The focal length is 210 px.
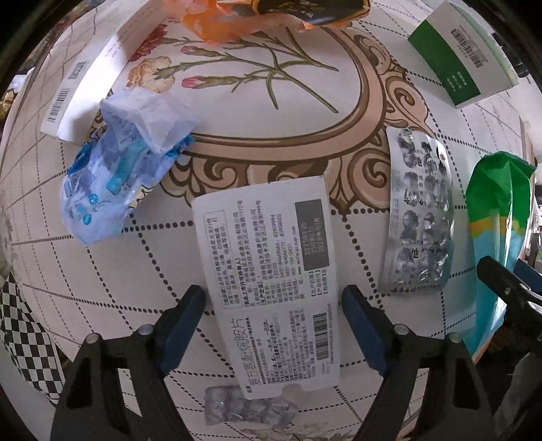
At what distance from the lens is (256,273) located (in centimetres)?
9.4

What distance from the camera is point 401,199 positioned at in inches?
4.11

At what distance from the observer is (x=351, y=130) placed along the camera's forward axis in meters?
0.100

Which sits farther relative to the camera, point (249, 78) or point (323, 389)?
point (323, 389)

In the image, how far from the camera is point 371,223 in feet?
0.348

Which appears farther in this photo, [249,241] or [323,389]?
[323,389]

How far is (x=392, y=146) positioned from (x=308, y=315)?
0.107 metres

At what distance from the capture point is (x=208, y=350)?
111 millimetres

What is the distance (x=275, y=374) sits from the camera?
0.334 ft

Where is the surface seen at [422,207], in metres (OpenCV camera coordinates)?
(0.093, -0.014, 0.106)

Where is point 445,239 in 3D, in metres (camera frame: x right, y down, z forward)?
(0.119, 0.006, 0.108)

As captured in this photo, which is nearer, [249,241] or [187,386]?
[249,241]

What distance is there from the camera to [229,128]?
0.098 m

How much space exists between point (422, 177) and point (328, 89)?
7.9 cm

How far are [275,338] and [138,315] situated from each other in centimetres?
8.8

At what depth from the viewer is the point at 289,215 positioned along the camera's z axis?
0.304 feet

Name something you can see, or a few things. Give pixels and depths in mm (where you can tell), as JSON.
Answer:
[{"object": "flattened white medicine box", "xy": [267, 271], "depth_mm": 94}, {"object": "blue wrapper", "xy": [119, 166], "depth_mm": 82}, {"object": "long white box", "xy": [88, 75]}, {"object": "silver blister pack", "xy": [418, 216], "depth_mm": 106}, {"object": "orange bag", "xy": [257, 17]}, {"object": "small clear blister pack", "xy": [249, 408]}]

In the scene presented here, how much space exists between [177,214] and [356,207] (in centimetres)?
9.4
